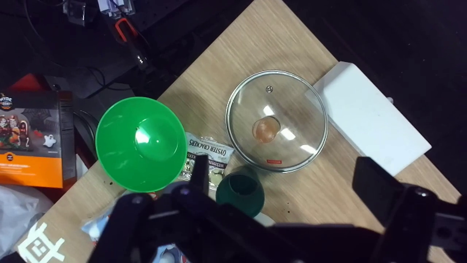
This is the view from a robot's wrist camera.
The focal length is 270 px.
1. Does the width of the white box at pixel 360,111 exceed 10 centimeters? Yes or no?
no
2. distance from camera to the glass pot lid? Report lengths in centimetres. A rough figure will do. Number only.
41
